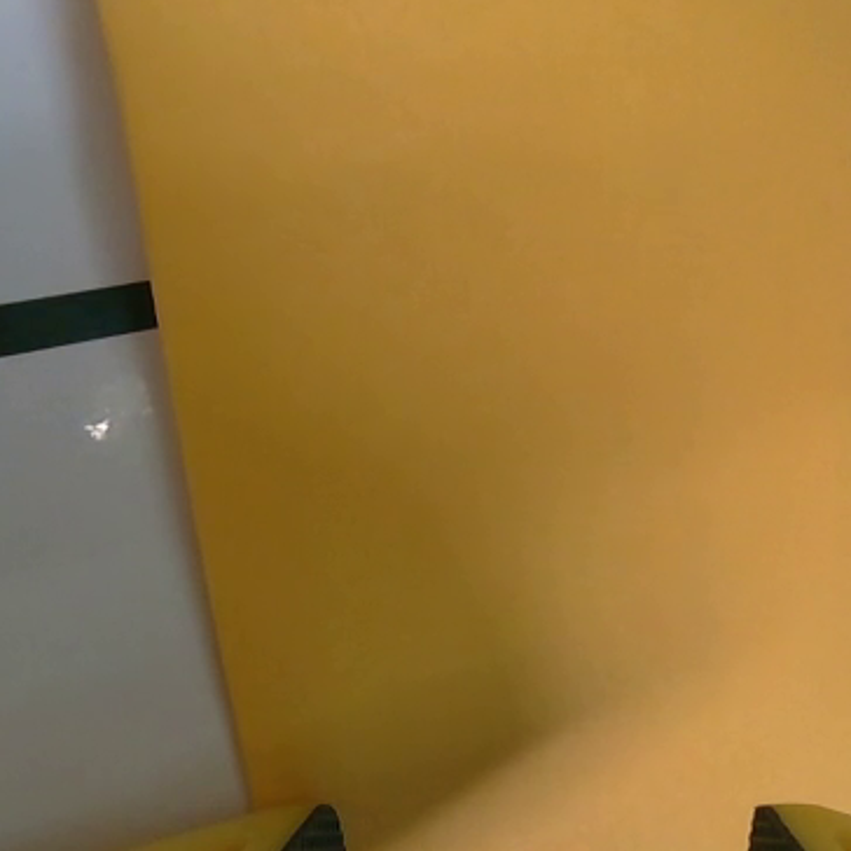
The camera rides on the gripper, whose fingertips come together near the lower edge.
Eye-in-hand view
Question: Please say distance from gripper finger tip until the paper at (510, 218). Answer in inches.
Answer: Estimated at 2.6 inches.

